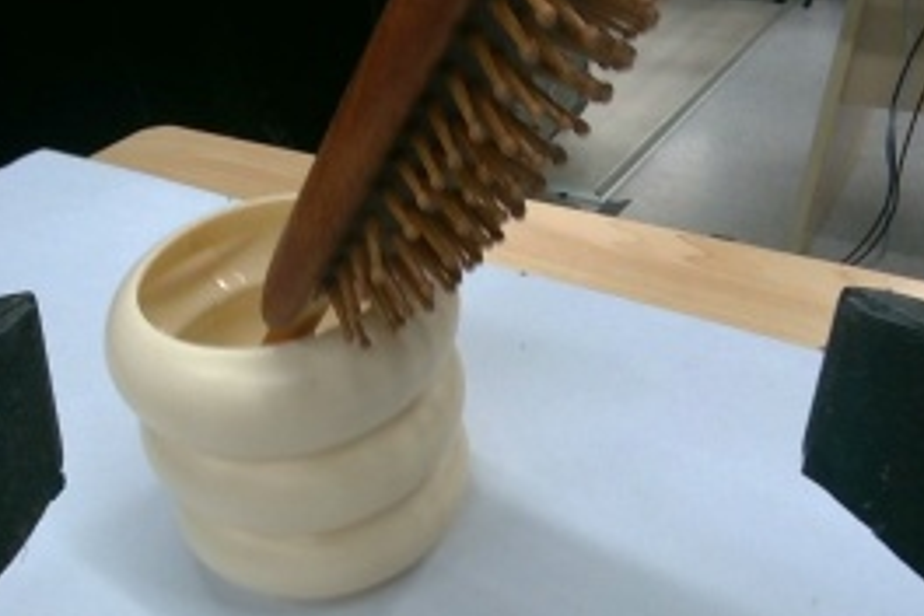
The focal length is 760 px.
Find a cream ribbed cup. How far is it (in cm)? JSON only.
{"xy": [292, 421], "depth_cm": 19.2}
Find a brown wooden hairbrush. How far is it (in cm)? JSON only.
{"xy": [460, 85], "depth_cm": 13.2}
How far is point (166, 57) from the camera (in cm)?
135.5
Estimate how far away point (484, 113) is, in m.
0.134
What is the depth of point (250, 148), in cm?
57.1
